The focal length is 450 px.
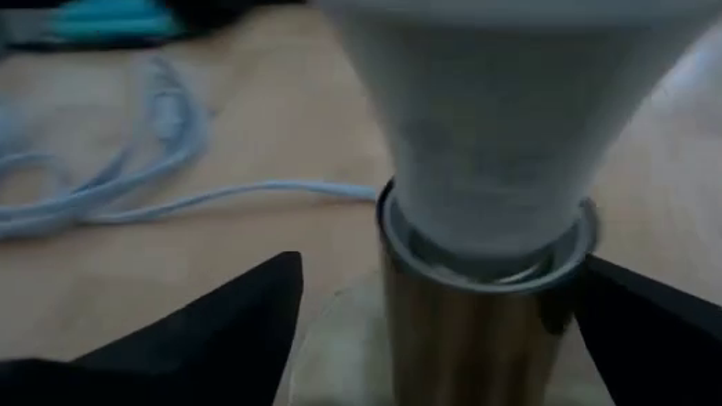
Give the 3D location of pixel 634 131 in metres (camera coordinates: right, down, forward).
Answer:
(0.153, -0.040, 0.239)

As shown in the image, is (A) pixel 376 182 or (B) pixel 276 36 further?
(B) pixel 276 36

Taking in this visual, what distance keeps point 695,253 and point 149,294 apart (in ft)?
0.709

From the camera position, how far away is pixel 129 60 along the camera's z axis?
38.5 centimetres

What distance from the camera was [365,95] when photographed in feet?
0.980

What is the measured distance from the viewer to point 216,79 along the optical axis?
1.112 ft

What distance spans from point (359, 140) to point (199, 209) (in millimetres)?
94

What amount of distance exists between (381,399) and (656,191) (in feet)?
0.523

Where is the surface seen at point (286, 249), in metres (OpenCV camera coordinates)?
(-0.031, 0.020, 0.194)

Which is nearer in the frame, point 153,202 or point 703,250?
point 703,250

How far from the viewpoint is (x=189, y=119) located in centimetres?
29.2

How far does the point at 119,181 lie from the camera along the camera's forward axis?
0.780ft

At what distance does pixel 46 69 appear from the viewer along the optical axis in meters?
0.382

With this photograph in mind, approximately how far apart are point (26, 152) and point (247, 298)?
0.886 feet

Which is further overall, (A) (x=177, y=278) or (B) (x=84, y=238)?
(B) (x=84, y=238)

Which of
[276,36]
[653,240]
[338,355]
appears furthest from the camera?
[276,36]

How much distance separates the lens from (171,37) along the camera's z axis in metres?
0.409

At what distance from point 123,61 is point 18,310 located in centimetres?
26.6

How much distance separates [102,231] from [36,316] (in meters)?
0.048

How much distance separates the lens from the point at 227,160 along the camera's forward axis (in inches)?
9.90

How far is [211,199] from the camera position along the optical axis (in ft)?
0.740

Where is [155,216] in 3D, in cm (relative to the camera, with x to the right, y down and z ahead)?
(-9.7, 0.6, 21.9)

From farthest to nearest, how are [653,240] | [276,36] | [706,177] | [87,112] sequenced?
[276,36]
[87,112]
[706,177]
[653,240]
